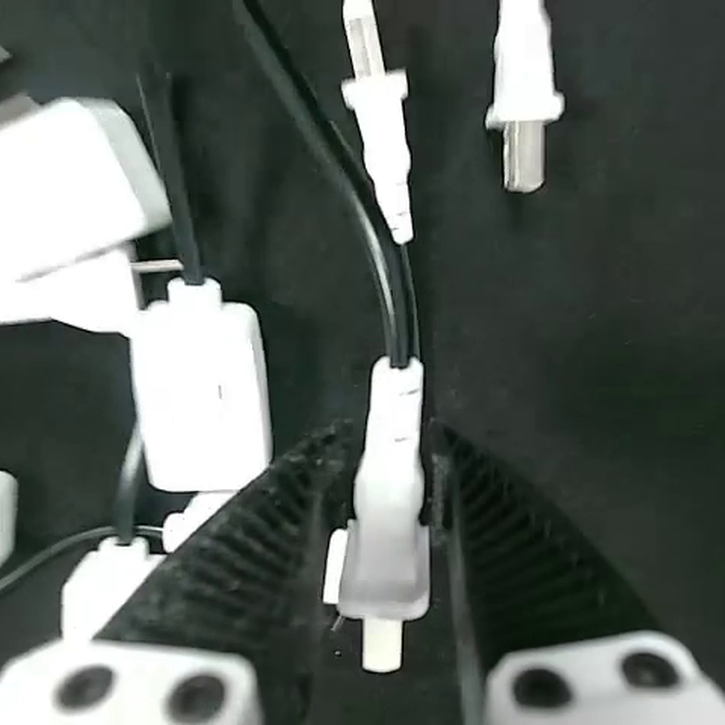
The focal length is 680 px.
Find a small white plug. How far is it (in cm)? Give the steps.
Pixel: (111, 573)
Endpoints: (60, 629), (141, 539)
Span in pixels = sqrt((141 - 60)^2 + (629 - 539)^2) = 121 px
Physical span: about 3.4 cm
Depth = focal length * physical span / span in pixels = 680 * 3.4 / 121 = 19.1 cm
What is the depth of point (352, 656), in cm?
22.4
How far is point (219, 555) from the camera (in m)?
0.096
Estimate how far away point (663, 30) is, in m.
0.166
